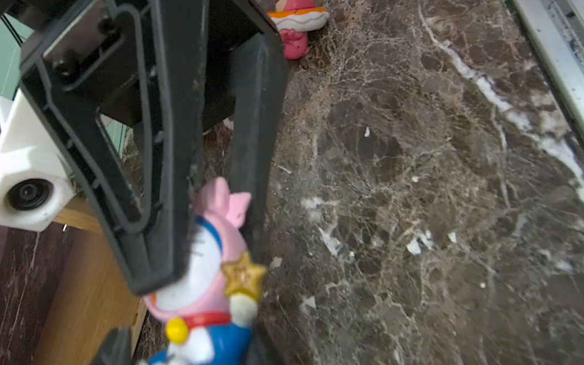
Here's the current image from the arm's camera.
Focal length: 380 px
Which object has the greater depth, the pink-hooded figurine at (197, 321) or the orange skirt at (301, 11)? orange skirt
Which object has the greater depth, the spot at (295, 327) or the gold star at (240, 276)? spot at (295, 327)
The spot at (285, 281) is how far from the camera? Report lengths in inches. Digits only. 11.3
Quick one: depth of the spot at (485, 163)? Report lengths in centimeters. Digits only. 24.8
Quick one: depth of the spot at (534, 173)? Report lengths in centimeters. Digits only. 23.6
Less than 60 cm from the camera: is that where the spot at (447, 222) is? Yep.
